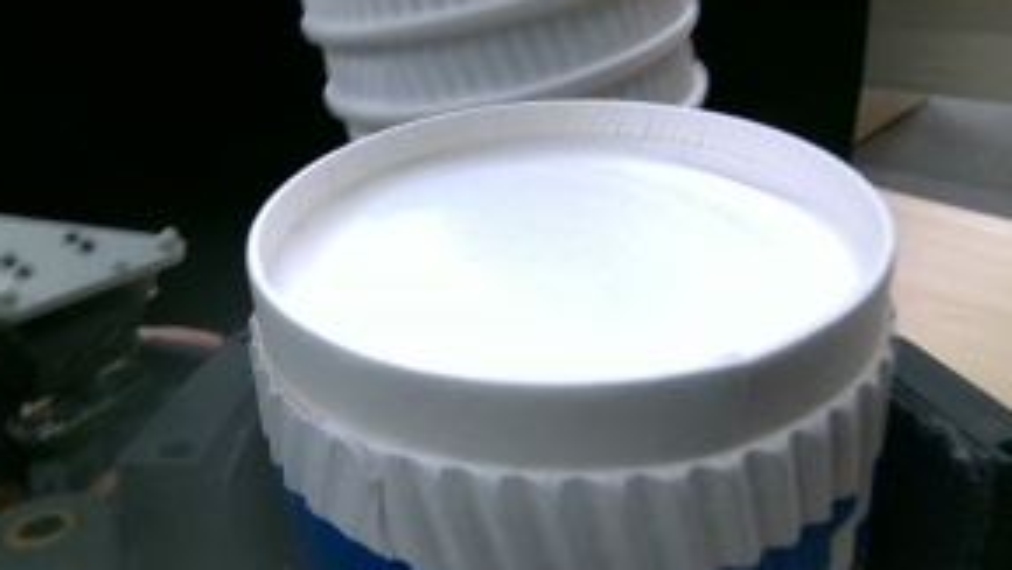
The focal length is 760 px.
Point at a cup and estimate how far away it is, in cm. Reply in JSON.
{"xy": [572, 278], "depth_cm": 7.2}
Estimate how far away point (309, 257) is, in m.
0.078
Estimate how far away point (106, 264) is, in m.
0.243
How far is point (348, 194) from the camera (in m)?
0.088
